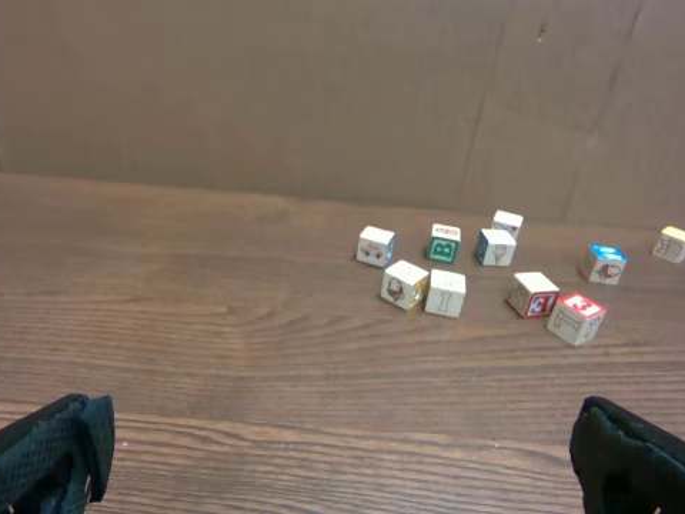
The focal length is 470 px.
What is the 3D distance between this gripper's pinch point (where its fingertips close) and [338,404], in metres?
0.230

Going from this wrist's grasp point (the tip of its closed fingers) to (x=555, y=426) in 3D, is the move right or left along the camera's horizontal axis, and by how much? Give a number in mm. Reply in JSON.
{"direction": "right", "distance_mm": 151}

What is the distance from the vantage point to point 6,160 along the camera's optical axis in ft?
1.924

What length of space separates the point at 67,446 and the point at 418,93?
0.538m

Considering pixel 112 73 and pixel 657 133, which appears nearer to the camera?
pixel 112 73

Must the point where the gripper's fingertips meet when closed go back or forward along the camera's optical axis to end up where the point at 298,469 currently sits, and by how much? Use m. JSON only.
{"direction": "forward", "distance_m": 0.175}

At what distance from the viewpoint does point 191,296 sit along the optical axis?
0.402m

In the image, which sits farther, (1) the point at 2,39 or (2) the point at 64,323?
(1) the point at 2,39

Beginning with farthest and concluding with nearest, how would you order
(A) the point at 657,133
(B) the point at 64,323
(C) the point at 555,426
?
(A) the point at 657,133 > (B) the point at 64,323 > (C) the point at 555,426

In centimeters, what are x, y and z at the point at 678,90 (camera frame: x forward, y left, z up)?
(55.3, -39.4, 19.5)

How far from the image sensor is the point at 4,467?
0.227 ft

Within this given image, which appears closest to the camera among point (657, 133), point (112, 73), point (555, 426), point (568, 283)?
point (555, 426)

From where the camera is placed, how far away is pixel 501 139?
1.902 feet

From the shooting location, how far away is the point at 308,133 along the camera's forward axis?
0.575 m

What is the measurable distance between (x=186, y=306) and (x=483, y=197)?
41.0cm

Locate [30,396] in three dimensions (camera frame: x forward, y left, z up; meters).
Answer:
(0.290, 0.202, -0.090)

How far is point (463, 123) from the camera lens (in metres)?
0.569

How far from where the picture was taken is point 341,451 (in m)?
0.284

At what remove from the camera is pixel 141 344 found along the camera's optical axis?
34.4cm

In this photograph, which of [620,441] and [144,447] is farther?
[144,447]

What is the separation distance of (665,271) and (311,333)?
1.430ft

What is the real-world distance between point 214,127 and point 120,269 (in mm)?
230

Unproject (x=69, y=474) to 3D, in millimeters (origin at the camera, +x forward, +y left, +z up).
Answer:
(85, 52, -41)

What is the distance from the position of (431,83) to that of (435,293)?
273 millimetres

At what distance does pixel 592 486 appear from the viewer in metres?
0.082

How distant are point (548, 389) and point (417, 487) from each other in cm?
14.3

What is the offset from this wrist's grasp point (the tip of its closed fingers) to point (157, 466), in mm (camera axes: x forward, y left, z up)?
(166, 102, -86)
